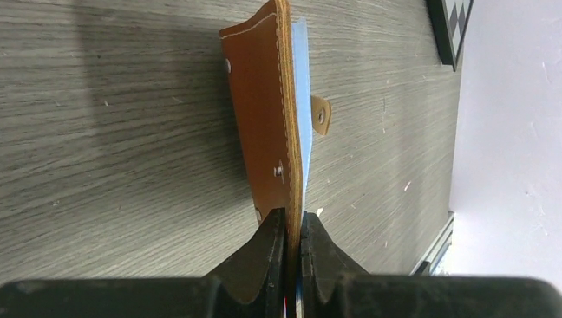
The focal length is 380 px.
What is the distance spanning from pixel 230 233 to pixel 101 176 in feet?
0.285

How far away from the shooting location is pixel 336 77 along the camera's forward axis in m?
0.301

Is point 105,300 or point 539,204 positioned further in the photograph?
point 539,204

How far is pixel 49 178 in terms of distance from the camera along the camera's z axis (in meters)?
0.138

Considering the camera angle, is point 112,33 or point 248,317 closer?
point 248,317

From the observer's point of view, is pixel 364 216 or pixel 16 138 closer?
pixel 16 138

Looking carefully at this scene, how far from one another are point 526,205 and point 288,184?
0.732 metres

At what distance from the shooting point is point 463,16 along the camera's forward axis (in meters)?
0.547

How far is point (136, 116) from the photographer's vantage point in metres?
0.164

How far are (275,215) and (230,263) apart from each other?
0.044m

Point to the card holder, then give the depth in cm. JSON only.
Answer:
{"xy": [265, 109], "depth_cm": 13.1}

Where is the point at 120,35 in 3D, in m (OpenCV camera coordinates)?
(-0.064, -0.050, 0.154)

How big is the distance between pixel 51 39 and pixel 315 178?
0.199m

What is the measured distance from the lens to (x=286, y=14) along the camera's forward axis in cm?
10.8

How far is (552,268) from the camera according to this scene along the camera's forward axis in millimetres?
677

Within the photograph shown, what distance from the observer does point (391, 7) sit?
376mm

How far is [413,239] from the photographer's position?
547 mm

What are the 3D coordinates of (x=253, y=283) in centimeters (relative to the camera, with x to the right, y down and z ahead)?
(-0.5, 2.5, 7.5)
